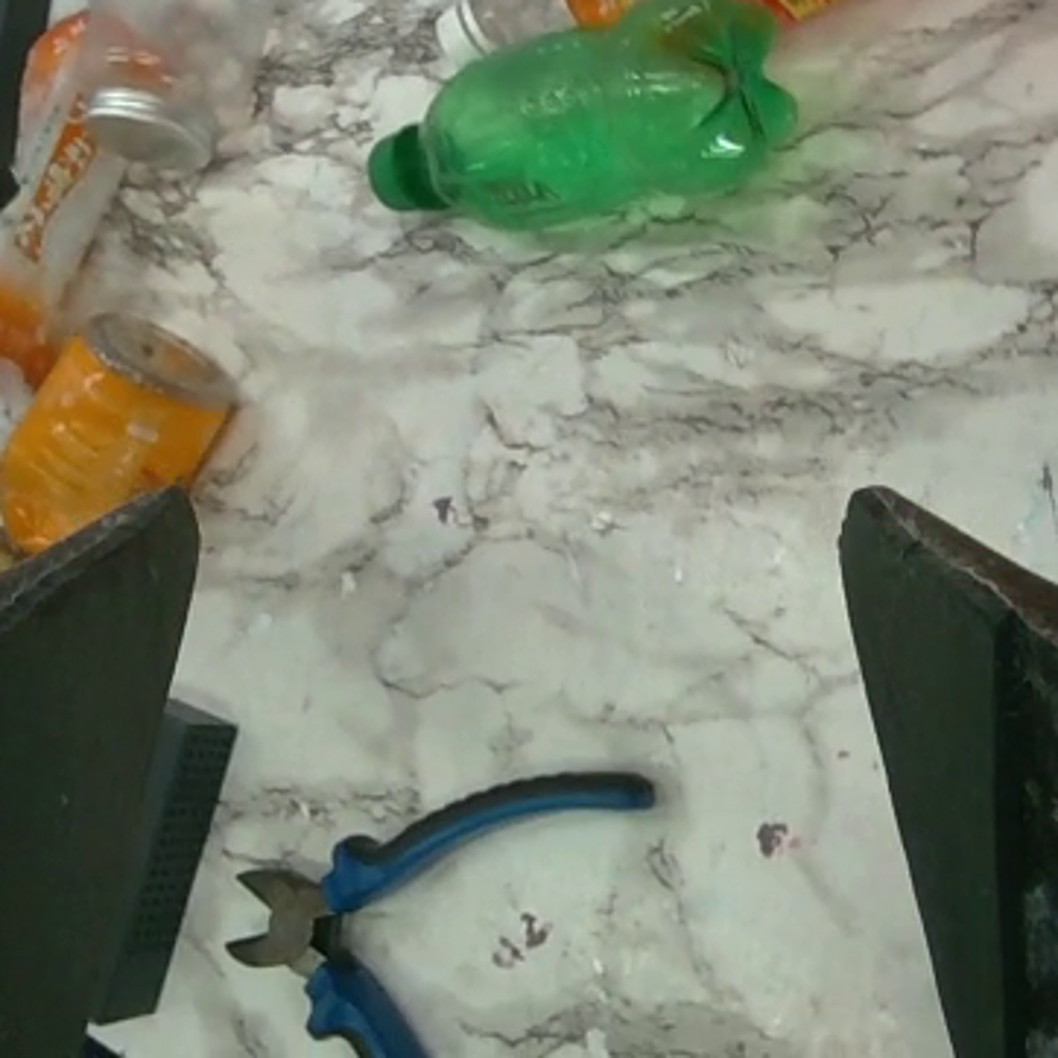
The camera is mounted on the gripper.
[request] i wonder if the green bottle at x=585, y=124 is wider than 4 centimeters
(Y/N)
[reply] Y.
